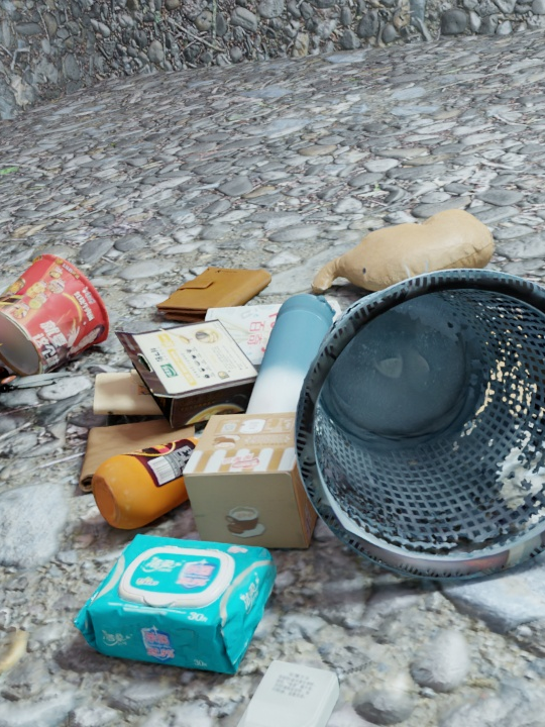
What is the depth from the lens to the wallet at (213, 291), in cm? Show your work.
Edge pixels: (158, 311), (267, 271)
Actual size across the line of sight: about 15.7 cm
Apparent size = sqrt((267 - 158)^2 + (311 - 271)^2) = 116 px
Focal length: about 930 px
Distance from the camera = focal length * actual size / apparent size = 930 * 15.7 / 116 = 125.9 cm
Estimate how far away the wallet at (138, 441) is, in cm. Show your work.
Edge pixels: (79, 487), (193, 427)
Actual size across the line of sight: about 12.9 cm
Apparent size = sqrt((193 - 79)^2 + (487 - 427)^2) = 129 px
Distance from the camera = focal length * actual size / apparent size = 930 * 12.9 / 129 = 93.0 cm
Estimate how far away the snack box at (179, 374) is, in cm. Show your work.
Edge pixels: (116, 333), (245, 409)
Actual size across the line of sight: about 15.6 cm
Apparent size = sqrt((245 - 116)^2 + (409 - 333)^2) = 150 px
Distance from the camera = focal length * actual size / apparent size = 930 * 15.6 / 150 = 96.7 cm
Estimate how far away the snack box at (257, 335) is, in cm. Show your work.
Edge pixels: (204, 320), (340, 306)
Actual size across the line of sight: about 15.4 cm
Apparent size = sqrt((340 - 204)^2 + (320 - 306)^2) = 137 px
Distance from the camera = focal length * actual size / apparent size = 930 * 15.4 / 137 = 104.5 cm
